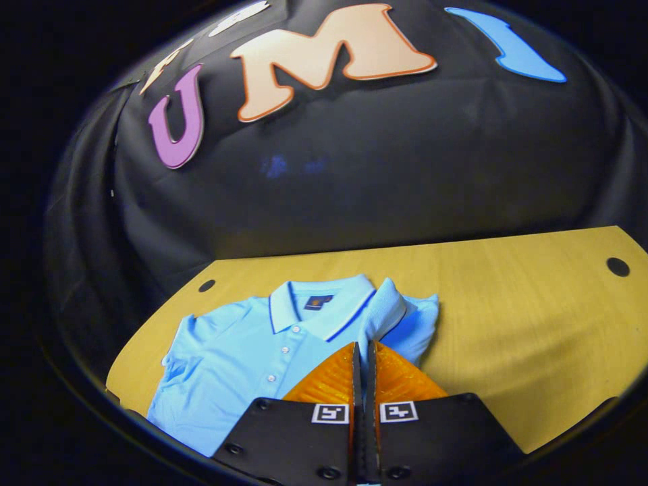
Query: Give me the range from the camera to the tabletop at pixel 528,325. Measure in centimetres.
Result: 13.5 centimetres.
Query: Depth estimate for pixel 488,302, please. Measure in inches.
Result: 7.6 inches.
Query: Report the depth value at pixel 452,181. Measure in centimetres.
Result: 28.4 centimetres.
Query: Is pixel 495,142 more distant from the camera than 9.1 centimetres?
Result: Yes.
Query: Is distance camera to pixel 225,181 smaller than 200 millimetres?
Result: No.
